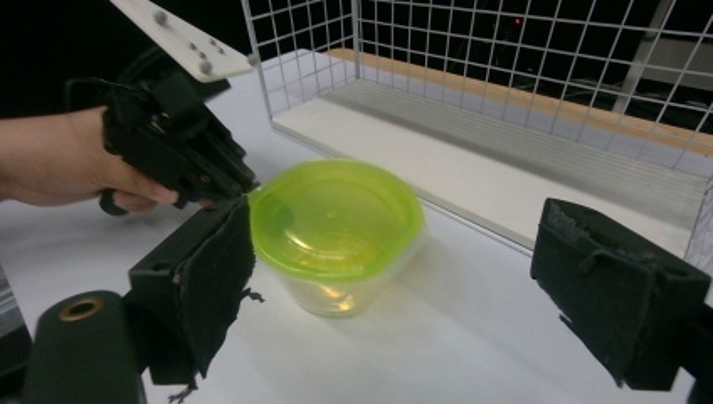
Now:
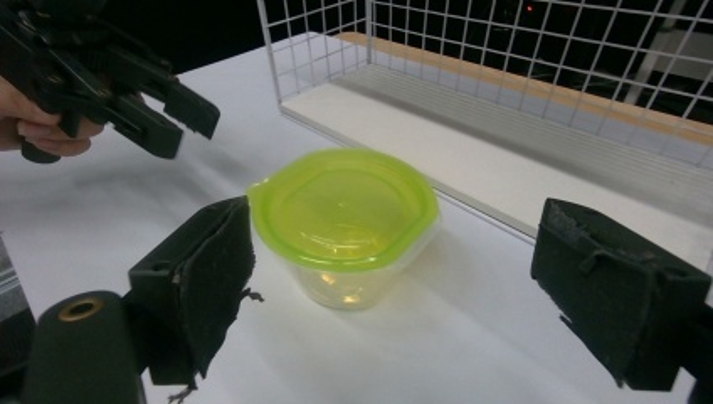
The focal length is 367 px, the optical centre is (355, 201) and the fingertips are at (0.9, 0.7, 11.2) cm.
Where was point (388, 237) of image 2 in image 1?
[377, 246]
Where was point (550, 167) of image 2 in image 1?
[533, 174]
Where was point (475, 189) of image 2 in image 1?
[460, 198]
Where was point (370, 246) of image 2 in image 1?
[359, 255]
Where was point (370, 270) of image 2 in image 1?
[359, 278]
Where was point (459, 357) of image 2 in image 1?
[448, 362]
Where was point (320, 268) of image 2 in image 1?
[309, 277]
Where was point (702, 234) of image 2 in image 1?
[676, 235]
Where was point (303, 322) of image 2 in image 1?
[293, 330]
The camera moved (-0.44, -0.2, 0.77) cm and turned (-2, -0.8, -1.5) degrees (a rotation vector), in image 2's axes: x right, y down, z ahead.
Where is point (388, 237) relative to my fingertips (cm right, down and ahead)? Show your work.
In image 1: (377, 246)
Lens distortion: small
Corrected for the turn = (377, 246) rotated by (2, 0.8, 1.5) degrees = (381, 234)
Parallax in x = 381 - 388 = -7 px, too small to triangulate
Estimated depth ≈ 19.5 cm
Right of the camera = (x - centre x) * depth / focal length = (388 - 355) * 19.5 / 367 = 1.8 cm
Down from the camera = (y - centre y) * depth / focal length = (237 - 201) * 19.5 / 367 = 1.9 cm
From the fingertips = (right, down, depth) - fingertips = (1.8, 1.9, 19.5) - (0.9, 0.7, 11.2) = (0.9, 1.2, 8.3) cm
Between the fingers? no
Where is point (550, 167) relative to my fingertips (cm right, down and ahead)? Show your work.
In image 1: (533, 174)
Lens distortion: small
Corrected for the turn = (533, 174) rotated by (2, 0.8, 1.5) degrees = (541, 166)
Parallax in x = 541 - 550 = -9 px, too small to triangulate
Estimated depth ≈ 30.9 cm
Right of the camera = (x - centre x) * depth / focal length = (550 - 355) * 30.9 / 367 = 16.4 cm
Down from the camera = (y - centre y) * depth / focal length = (167 - 201) * 30.9 / 367 = -2.9 cm
From the fingertips = (right, down, depth) - fingertips = (16.4, -2.9, 30.9) - (0.9, 0.7, 11.2) = (15.5, -3.6, 19.7) cm
Between the fingers? no
